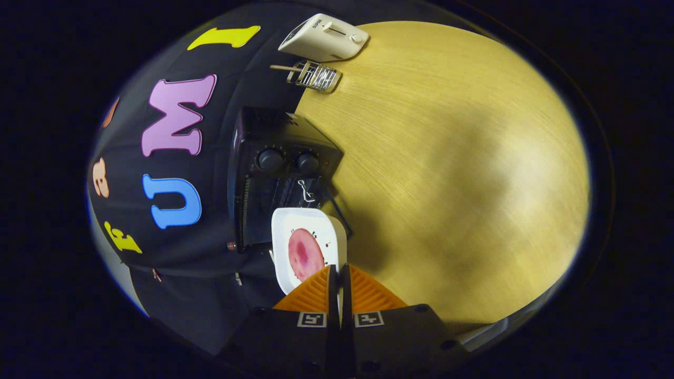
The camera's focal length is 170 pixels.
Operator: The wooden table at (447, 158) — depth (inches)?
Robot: around 6.4 inches
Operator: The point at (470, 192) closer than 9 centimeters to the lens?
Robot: no
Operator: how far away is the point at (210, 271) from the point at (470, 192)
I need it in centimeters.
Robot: around 111.3 centimeters
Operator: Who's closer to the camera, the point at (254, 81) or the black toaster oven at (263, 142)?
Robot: the black toaster oven at (263, 142)
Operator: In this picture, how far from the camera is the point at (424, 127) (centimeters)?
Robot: around 18.0 centimeters
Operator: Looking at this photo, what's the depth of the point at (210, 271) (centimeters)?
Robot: around 61.5 centimeters
